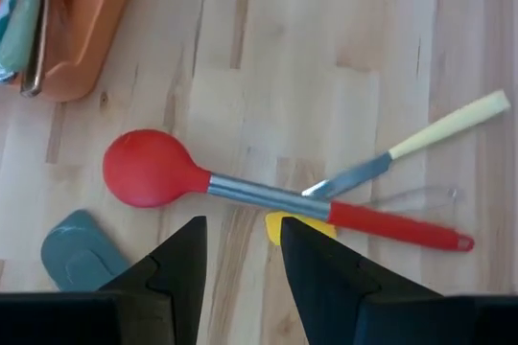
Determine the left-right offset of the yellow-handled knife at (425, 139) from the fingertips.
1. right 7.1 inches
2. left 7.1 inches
1
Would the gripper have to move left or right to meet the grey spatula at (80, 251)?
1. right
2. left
2
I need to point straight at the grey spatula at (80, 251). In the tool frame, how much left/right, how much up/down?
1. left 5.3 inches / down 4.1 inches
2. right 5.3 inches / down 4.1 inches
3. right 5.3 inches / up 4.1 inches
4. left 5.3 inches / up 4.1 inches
1
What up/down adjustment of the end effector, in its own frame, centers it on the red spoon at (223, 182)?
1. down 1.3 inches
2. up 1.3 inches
1
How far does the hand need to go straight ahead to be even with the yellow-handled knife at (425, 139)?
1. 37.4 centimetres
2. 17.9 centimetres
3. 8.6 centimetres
2
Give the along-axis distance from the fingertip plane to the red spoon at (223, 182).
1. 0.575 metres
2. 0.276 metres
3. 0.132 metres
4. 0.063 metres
3
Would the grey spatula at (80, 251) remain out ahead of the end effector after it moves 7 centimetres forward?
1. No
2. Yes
2
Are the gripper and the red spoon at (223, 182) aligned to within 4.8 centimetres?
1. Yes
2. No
1
